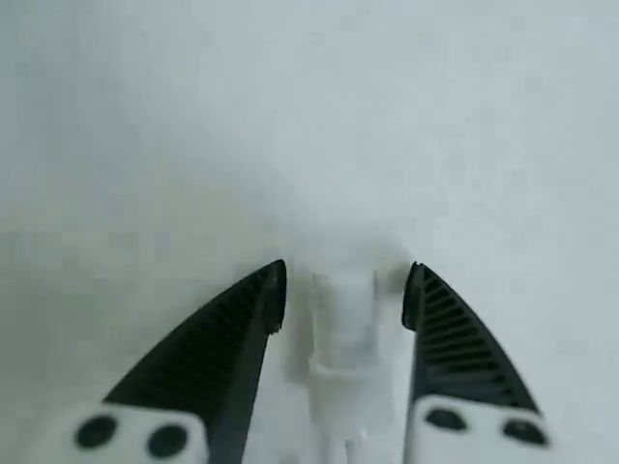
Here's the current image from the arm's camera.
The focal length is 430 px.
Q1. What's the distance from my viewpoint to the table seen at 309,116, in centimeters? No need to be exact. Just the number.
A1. 13

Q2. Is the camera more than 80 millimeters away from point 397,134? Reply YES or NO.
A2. YES

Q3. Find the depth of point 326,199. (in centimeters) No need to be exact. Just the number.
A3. 14

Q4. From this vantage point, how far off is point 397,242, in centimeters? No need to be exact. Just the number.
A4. 14

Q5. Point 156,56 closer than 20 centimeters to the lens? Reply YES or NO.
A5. YES

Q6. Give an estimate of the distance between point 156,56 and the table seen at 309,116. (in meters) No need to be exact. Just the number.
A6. 0.05

